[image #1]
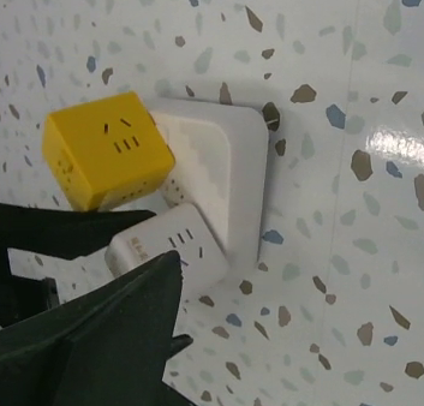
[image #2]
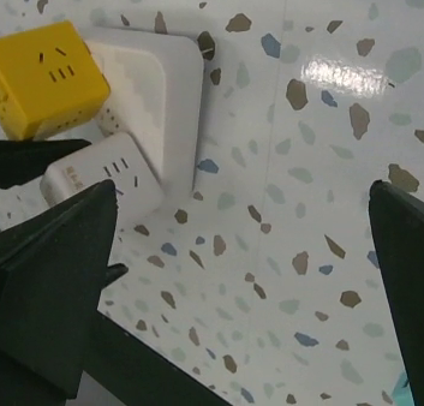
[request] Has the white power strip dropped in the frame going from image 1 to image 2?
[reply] no
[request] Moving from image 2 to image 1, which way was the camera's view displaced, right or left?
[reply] left
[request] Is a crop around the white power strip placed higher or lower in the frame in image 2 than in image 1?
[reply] higher
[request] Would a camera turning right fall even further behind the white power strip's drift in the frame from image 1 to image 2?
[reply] yes
